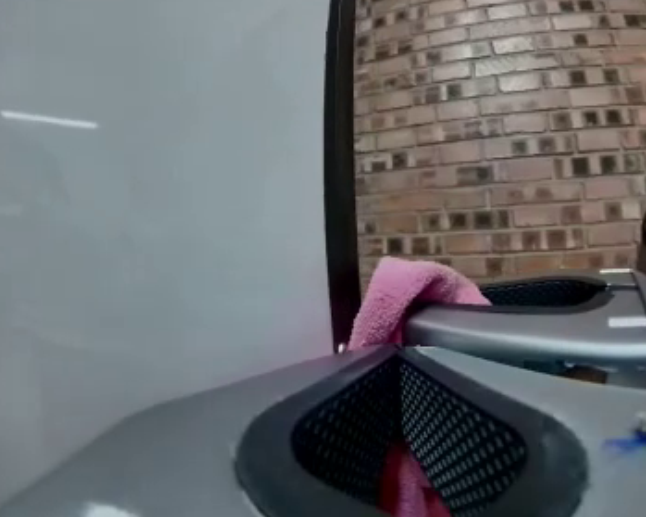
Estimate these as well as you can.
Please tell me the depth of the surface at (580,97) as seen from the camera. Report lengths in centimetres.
About 41.3 centimetres
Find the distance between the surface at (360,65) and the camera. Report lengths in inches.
About 29.5 inches
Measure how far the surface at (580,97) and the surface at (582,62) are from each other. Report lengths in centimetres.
About 10.5 centimetres
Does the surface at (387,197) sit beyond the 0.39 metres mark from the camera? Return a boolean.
True
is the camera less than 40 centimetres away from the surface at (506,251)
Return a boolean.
False
